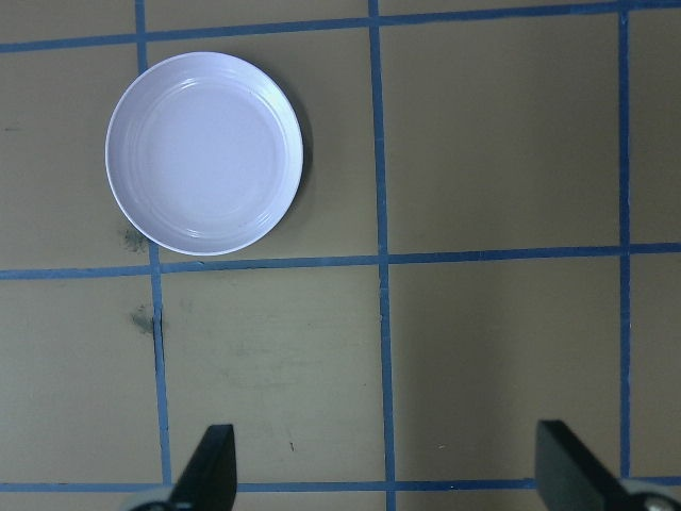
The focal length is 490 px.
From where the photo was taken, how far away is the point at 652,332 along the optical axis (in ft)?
1.623

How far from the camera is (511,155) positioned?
49.4 centimetres

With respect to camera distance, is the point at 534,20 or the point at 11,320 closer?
the point at 534,20

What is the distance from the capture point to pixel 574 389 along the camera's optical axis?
19.78 inches

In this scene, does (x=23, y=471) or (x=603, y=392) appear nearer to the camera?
(x=603, y=392)

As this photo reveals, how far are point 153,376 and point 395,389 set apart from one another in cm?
25.8

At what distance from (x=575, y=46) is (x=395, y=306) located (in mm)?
314

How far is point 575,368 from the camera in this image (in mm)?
501

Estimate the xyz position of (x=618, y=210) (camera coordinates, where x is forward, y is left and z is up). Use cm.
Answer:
(49.0, -27.2, 4.2)

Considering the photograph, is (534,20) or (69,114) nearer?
(534,20)

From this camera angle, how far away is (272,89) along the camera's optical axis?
485 millimetres

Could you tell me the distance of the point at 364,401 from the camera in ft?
1.692

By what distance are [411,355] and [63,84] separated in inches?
18.22

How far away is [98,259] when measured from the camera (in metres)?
0.525

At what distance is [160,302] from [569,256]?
0.427 meters

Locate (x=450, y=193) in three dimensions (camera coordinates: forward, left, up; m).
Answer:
(0.499, -0.106, 0.060)

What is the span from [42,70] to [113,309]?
0.263 meters

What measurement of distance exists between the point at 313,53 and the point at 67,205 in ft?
1.002

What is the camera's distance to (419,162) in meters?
0.499

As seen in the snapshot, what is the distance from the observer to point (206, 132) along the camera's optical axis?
506mm

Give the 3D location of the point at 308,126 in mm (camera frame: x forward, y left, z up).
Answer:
(504, 39, 129)
